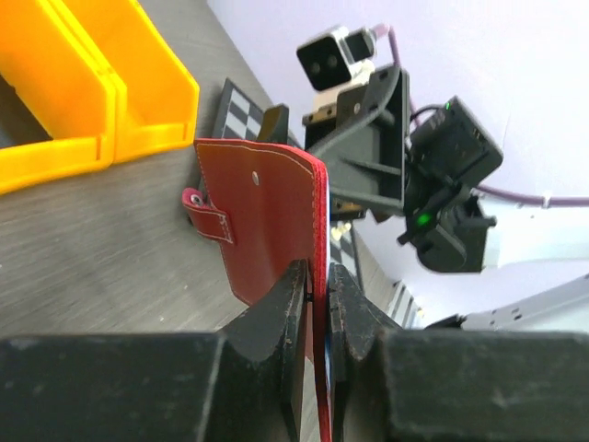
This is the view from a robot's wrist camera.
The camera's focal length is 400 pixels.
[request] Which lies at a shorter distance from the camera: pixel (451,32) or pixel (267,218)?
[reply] Pixel (267,218).
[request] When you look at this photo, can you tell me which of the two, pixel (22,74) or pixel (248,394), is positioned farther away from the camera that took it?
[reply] Pixel (22,74).
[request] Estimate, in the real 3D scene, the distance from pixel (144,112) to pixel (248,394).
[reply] ~462 mm.
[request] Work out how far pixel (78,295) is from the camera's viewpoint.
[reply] ~306 mm.
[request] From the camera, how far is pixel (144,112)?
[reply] ~455 mm.
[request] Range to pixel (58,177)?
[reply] ~311 mm.
